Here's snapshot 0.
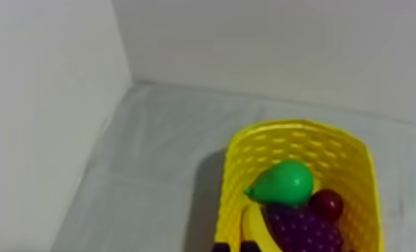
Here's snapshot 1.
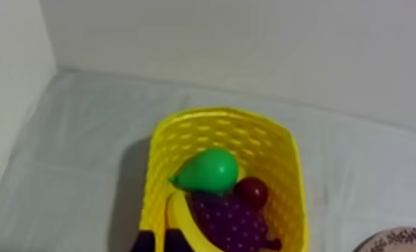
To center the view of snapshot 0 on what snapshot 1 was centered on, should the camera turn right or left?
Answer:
right
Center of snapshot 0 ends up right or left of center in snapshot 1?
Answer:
left
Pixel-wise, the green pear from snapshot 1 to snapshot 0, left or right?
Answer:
right
